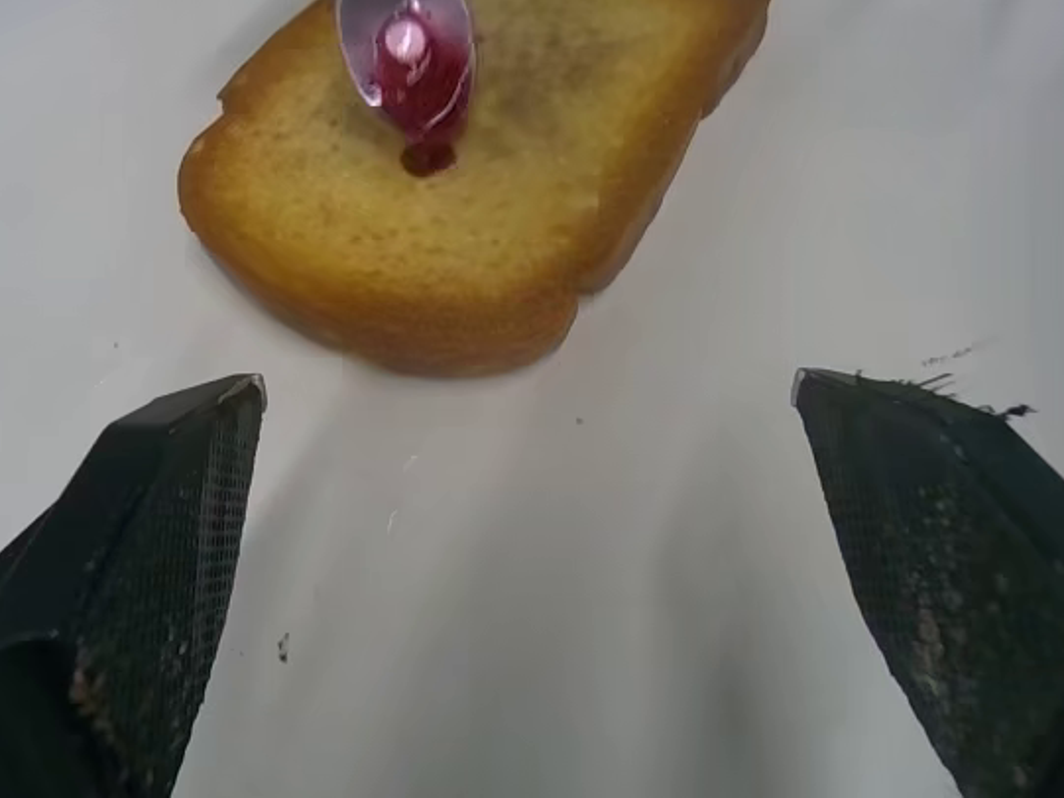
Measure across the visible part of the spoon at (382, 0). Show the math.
Real span ~ 2.5 cm
Edges: (337, 0), (465, 0)
Apparent span = 465 - 337 = 128 px
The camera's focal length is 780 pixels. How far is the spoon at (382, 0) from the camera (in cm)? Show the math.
Depth = focal length * real span / apparent span = 780 * 2.5 / 128 = 15.2 cm
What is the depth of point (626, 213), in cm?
16.1
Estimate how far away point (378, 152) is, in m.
0.168
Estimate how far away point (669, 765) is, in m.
0.120
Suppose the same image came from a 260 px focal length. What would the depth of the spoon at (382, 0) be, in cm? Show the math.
Depth = focal length * real span / apparent span = 260 * 2.5 / 128 = 5.1 cm
